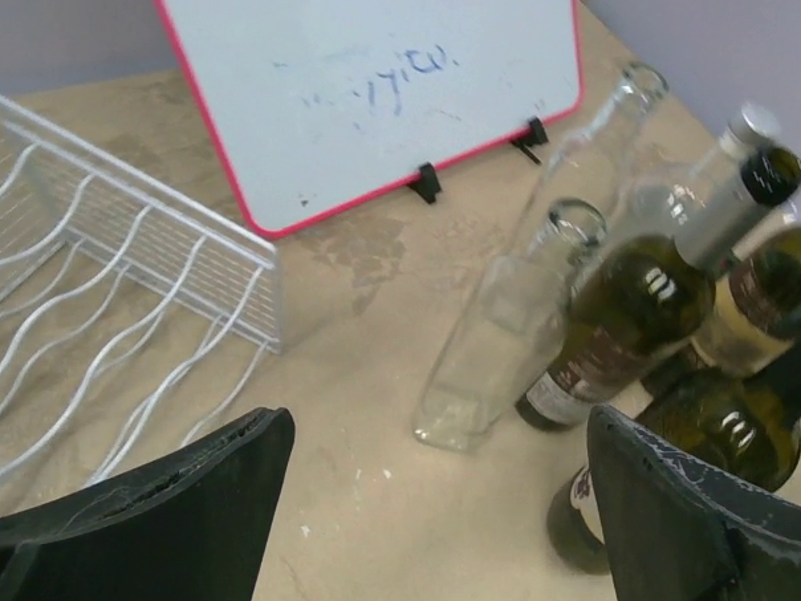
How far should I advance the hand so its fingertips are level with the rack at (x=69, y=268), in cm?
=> That'd be 25.4 cm.
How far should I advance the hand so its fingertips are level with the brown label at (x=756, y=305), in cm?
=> That'd be 20.7 cm.
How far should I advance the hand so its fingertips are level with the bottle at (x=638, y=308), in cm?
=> That'd be 15.2 cm.
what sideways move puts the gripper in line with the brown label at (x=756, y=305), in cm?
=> From here, 22.0 cm to the right.
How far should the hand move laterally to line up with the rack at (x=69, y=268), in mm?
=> Should be 307 mm to the left.
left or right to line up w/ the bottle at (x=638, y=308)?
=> Right, that's it.
